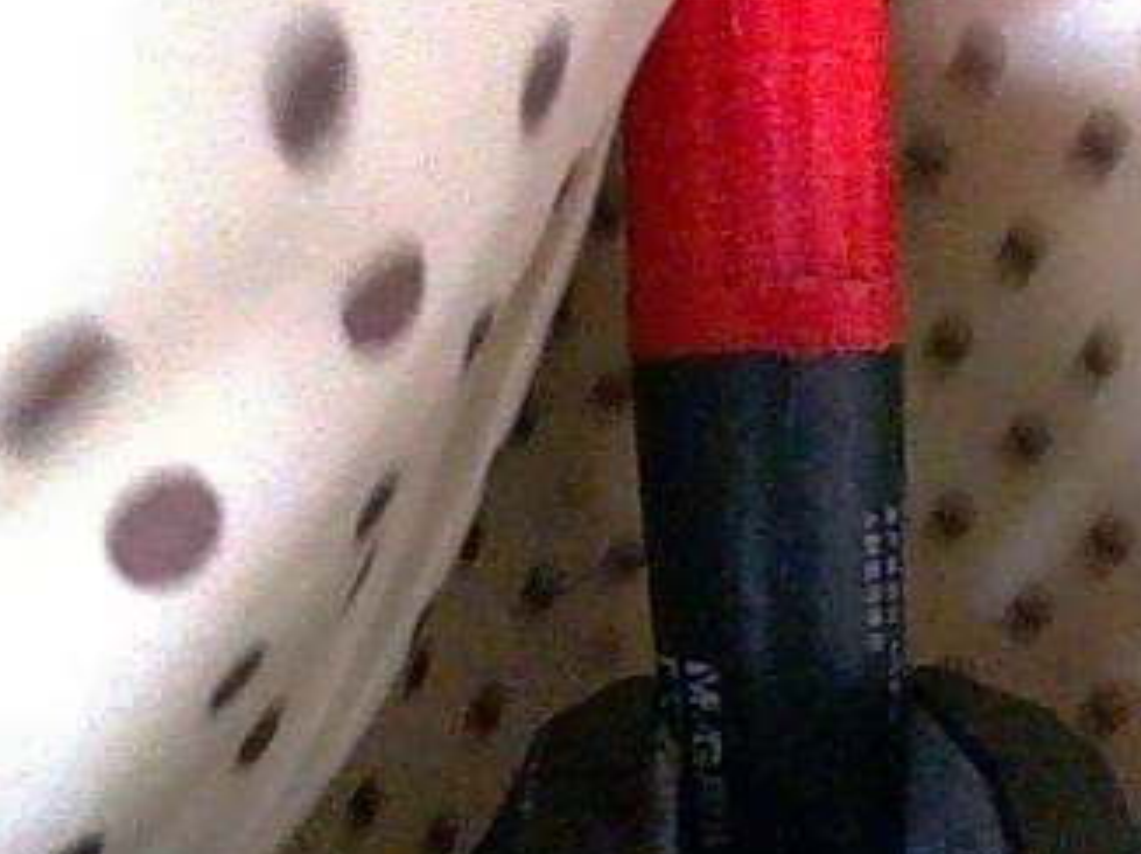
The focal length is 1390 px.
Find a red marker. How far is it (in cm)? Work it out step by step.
Location: (764, 145)
Endpoints: (657, 627), (902, 620)
Size in the image = √((902 - 657)² + (627 - 620)²) = 245 px
Real size ≈ 1.6 cm
Depth = focal length × real size / size in the image = 1390 × 1.6 / 245 = 9.1 cm
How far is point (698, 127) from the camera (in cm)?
8.4
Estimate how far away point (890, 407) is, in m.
0.088
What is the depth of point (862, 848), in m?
0.090
